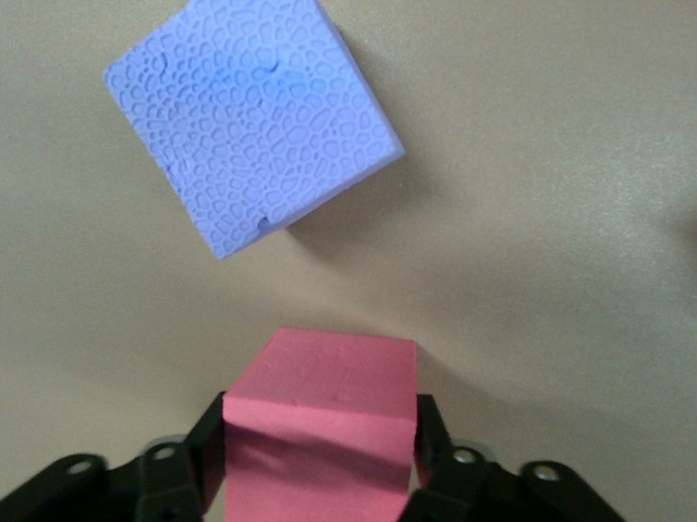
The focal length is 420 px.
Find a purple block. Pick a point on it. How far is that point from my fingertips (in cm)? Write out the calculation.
Where the fingertips would meet: at (325, 425), depth ≈ 16.4 cm
Purple block: at (247, 98), depth ≈ 10.7 cm
Ahead = object depth - fingertip depth = 10.7 - 16.4 = -5.7 cm
Right of the fingertips ≈ -1.6 cm
Down from the fingertips ≈ -10.5 cm
Distance = √(ahead² + right² + down²) = √((-5.7)² + (-1.6)² + (-10.5)²) = 12.1 cm
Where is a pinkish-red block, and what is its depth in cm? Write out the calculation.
Location: (320, 410)
Edges: (225, 425), (415, 425)
Size in pixels = 415 - 225 = 190 px
True size ≈ 5.8 cm
Depth = focal length · true size / size in pixels = 420 · 5.8 / 190 = 12.8 cm
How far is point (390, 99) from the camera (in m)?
0.159
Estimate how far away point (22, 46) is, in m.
0.172
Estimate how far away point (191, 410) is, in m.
0.202
